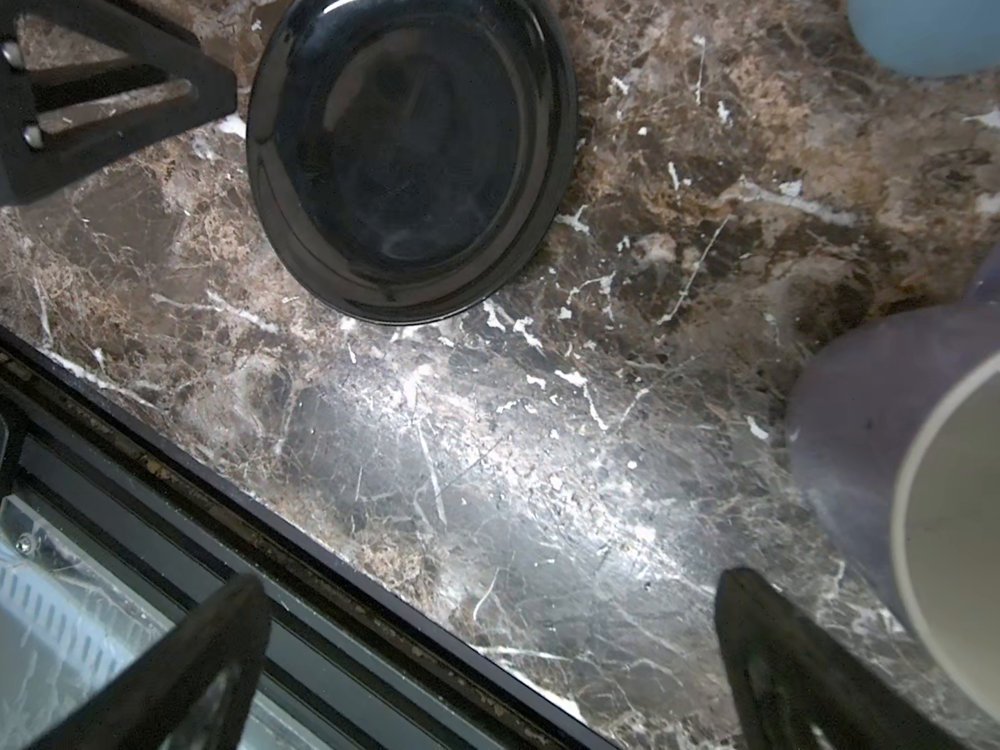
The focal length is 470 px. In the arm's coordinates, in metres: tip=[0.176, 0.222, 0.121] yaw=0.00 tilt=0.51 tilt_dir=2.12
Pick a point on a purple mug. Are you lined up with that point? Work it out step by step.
Purple mug: at (981, 458)
Where the gripper would land: (561, 446)
Offset right in the image ≈ 0.147 m
Offset up in the image ≈ 0.006 m, ignoring height (the point only appears below the landing spot because of the viewpoint)
Image right, in the arm's axes = (cos(yaw), sin(yaw)) = (cos(0.00), sin(0.00)) = (1.000, 0.000)
Image up, in the arm's axes = (-sin(yaw), cos(yaw)) = (0.000, 1.000)
Move = offset right × image right + offset up × image up = 0.147 × (1.000, 0.000) + 0.006 × (0.000, 1.000) = (0.147, 0.006) m
Target = tip + move = (0.176, 0.222) + (0.147, 0.006) = (0.323, 0.228) m
Distance to move = √(0.147² + 0.006²) = 0.147 m
Lined up (within 0.02 m)? 0.147 ≥ 0.02, so no
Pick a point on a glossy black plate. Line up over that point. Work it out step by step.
Glossy black plate: at (412, 127)
Where the gripper would land: (561, 446)
Offset right in the image ≈ -0.065 m
Offset up in the image ≈ 0.131 m
Image right, in the arm's axes = (cos(yaw), sin(yaw)) = (cos(0.00), sin(0.00)) = (1.000, 0.000)
Image up, in the arm's axes = (-sin(yaw), cos(yaw)) = (0.000, 1.000)
Move = offset right × image right + offset up × image up = -0.065 × (1.000, 0.000) + 0.131 × (0.000, 1.000) = (-0.065, 0.131) m
Target = tip + move = (0.176, 0.222) + (-0.065, 0.131) = (0.111, 0.353) m
Distance to move = √((-0.065)² + 0.131²) = 0.146 m
Lined up already (within 0.02 m)? 0.146 ≥ 0.02, so no
